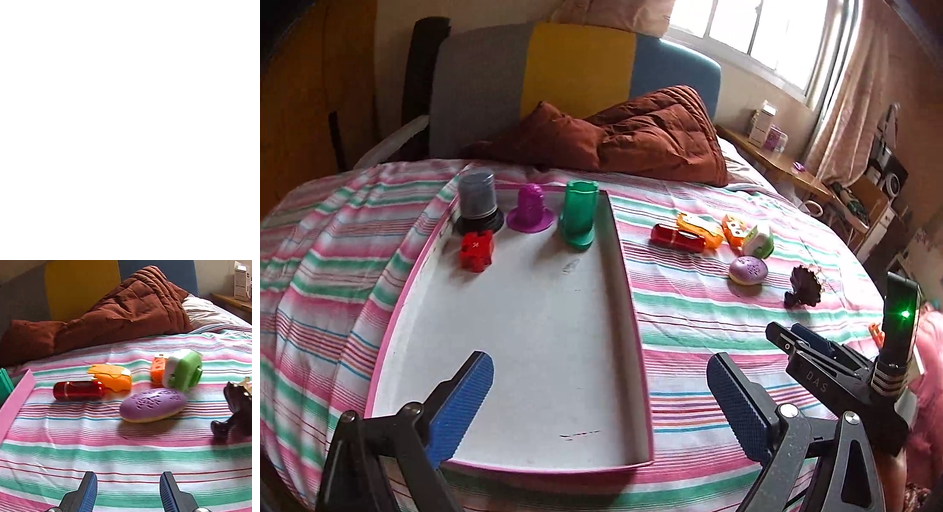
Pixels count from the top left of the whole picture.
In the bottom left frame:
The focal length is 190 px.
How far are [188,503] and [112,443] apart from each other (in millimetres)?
118

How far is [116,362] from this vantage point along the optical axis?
334 millimetres

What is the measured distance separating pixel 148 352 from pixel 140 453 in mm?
226

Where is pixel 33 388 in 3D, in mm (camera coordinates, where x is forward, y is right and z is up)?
(297, -158, 3)

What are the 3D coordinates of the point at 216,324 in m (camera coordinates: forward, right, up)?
(0.451, 0.240, 0.178)

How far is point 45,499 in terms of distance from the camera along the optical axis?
0.133 m

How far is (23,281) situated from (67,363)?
864mm

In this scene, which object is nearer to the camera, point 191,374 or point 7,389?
point 191,374

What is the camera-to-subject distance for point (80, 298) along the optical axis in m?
0.856

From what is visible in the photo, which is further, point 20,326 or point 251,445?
point 20,326

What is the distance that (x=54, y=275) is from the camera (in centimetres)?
81.7

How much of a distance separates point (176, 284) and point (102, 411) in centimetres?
85.3

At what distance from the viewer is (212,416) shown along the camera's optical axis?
20.1 cm

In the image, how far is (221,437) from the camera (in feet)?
0.532

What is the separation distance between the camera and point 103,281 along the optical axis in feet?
2.703

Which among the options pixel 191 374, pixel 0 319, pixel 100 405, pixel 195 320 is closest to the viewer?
pixel 191 374

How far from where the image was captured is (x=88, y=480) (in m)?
0.099
